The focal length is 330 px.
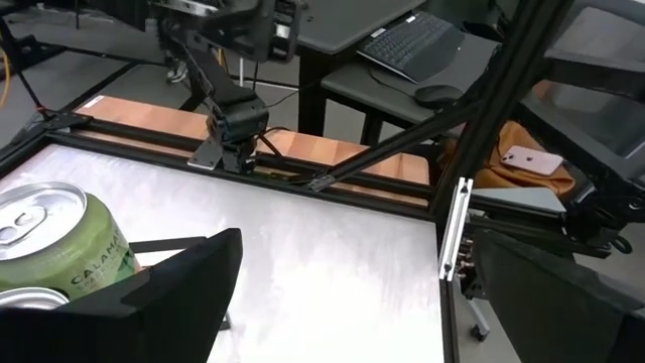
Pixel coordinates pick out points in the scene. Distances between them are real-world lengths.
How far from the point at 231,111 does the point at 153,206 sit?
202 mm

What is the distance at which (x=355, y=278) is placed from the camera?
46.5 cm

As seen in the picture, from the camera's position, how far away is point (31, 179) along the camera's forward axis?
1.784 feet

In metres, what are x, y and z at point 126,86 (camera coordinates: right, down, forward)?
(-1.471, -0.729, 2.390)

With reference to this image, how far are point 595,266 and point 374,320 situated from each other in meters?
1.694

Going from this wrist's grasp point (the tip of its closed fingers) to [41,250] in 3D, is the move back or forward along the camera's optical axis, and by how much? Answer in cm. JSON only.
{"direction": "forward", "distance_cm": 5.1}

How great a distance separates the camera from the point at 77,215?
0.576 ft

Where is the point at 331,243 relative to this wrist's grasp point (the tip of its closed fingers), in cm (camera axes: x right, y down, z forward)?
(-0.2, 7.2, 39.6)

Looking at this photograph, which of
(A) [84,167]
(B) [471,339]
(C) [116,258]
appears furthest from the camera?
(B) [471,339]

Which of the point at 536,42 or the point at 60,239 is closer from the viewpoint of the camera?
the point at 60,239

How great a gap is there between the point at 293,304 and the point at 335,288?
6.1 centimetres

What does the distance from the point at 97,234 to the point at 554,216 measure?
0.650m

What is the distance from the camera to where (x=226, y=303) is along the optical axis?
94mm

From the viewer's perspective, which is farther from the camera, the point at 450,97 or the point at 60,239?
the point at 450,97

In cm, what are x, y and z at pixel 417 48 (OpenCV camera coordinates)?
(23.9, -35.3, 84.3)

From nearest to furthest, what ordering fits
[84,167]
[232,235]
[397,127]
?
[232,235]
[84,167]
[397,127]

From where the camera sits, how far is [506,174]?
0.914 meters

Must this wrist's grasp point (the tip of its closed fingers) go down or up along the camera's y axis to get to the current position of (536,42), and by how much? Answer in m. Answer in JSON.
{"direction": "up", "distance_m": 0.166}

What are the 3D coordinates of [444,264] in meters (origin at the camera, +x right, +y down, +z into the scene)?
(0.177, 0.118, 0.482)

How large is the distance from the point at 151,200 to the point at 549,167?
0.942 meters

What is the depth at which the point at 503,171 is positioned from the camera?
925 millimetres

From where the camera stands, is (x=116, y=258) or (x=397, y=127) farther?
(x=397, y=127)

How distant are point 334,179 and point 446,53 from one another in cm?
60.3

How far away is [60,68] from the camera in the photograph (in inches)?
96.43

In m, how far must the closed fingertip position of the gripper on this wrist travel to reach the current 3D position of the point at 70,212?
0.164

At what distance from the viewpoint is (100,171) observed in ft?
1.874

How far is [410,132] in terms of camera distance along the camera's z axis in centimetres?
45.3
